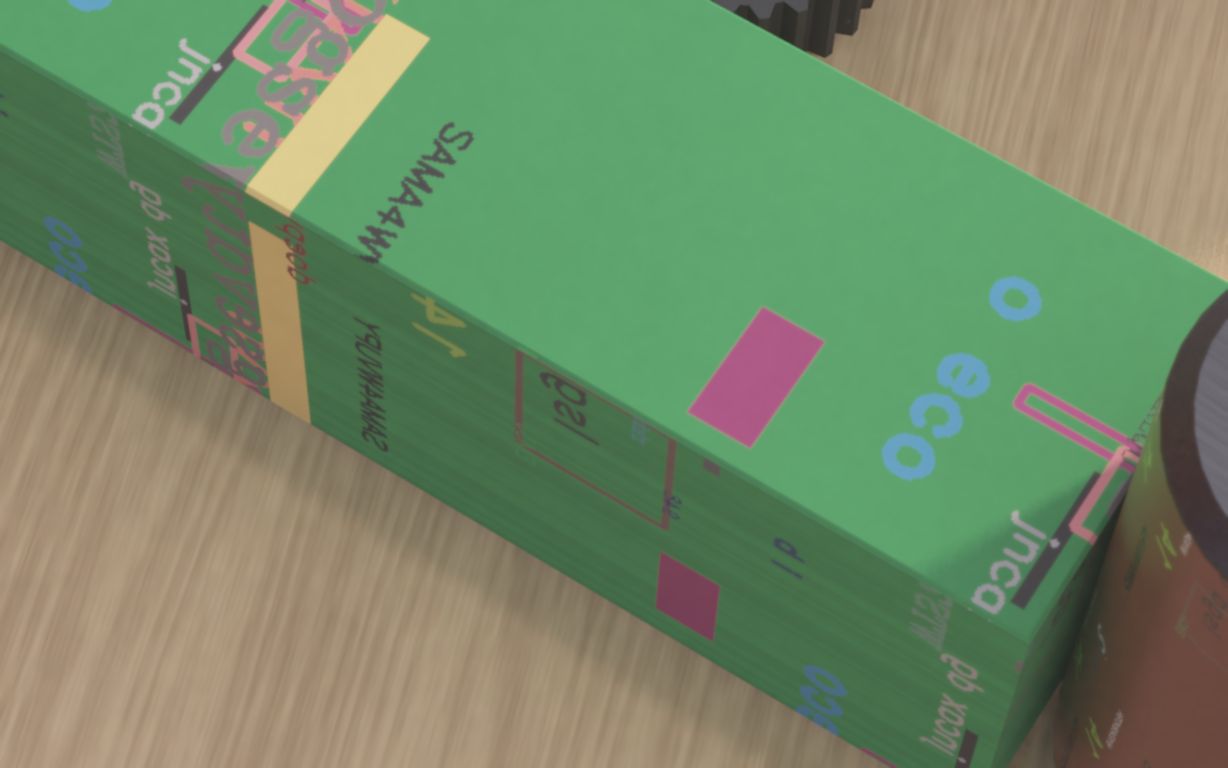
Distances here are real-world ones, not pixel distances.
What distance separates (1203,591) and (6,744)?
21.3cm

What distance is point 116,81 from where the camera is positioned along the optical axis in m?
0.583

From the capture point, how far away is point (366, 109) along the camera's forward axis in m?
0.581

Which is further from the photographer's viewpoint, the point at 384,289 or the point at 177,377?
the point at 177,377

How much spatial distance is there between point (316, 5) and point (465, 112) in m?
0.032

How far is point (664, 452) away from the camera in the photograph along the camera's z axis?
1.842 feet

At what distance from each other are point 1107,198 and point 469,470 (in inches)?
5.33

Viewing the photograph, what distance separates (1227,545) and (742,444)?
88 mm

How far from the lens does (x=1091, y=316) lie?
567mm

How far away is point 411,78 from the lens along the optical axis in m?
0.584

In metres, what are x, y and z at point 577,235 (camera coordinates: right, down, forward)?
(-0.006, -0.023, 0.571)

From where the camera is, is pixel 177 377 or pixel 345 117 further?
pixel 177 377

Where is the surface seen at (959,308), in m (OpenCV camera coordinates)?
(0.054, -0.012, 0.567)

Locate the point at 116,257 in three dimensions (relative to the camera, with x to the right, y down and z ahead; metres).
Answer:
(-0.086, -0.022, 0.626)

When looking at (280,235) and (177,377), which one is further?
(177,377)

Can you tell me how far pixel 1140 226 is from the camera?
660 mm

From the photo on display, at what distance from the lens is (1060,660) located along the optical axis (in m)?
0.596

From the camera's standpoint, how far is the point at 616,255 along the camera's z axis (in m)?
0.570

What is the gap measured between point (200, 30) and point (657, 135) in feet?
0.252

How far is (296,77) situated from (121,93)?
0.028 metres

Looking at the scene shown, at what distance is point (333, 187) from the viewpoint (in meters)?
0.574
